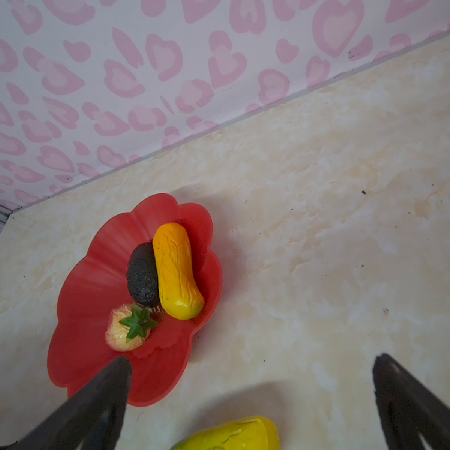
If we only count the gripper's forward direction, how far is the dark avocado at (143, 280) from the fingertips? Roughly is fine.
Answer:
About 7 inches
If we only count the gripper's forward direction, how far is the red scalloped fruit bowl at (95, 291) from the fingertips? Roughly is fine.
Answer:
About 9 inches
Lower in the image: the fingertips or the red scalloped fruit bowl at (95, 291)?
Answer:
The fingertips
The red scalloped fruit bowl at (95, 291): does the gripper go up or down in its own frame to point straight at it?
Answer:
Down
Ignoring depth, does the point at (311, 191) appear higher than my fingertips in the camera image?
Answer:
Yes
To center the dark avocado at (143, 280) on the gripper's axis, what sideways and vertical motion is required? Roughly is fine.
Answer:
Left: 5 inches, then down: 4 inches
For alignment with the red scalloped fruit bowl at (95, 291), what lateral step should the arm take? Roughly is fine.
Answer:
Left: 9 inches
